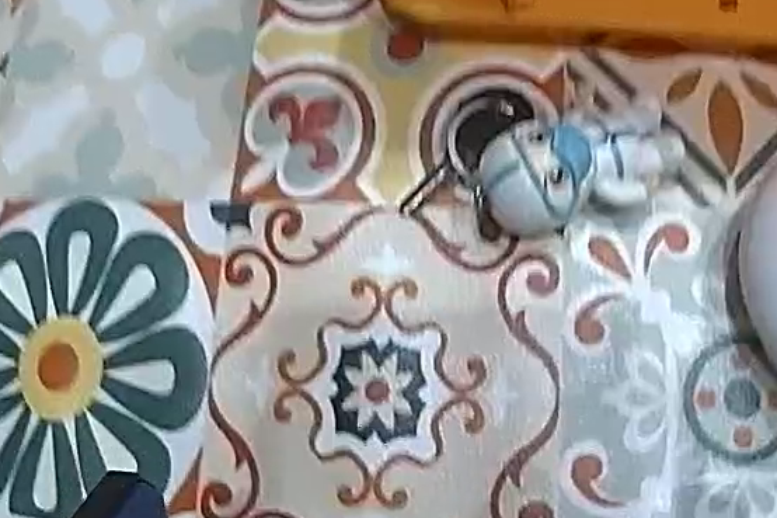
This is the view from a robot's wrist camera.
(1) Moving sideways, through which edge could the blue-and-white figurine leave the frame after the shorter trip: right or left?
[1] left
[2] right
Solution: 2
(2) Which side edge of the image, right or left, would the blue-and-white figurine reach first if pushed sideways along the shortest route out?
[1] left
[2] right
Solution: 2
